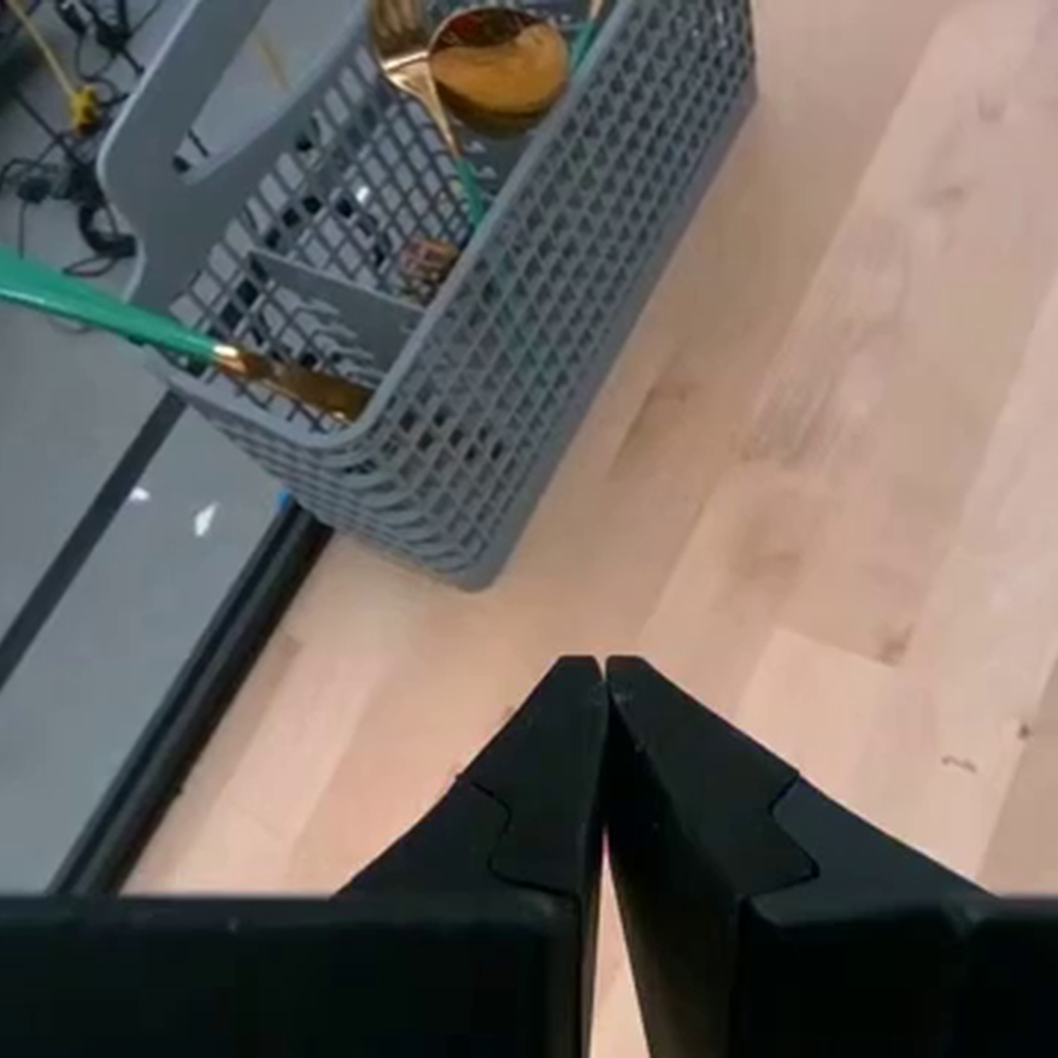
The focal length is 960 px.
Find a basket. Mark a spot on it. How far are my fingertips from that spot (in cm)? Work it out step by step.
Where the fingertips would meet: pixel (613, 704), depth ≈ 11.0 cm
Basket: pixel (277, 230), depth ≈ 35.9 cm
Ahead = object depth - fingertip depth = 35.9 - 11.0 = 24.9 cm
Right of the fingertips ≈ -10.4 cm
Down from the fingertips ≈ -13.5 cm
Straight-line distance = √(ahead² + right² + down²) = √(24.9² + (-10.4)² + (-13.5)²) = 30.2 cm
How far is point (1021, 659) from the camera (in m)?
0.335
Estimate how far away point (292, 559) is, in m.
0.447
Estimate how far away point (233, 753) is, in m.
0.424
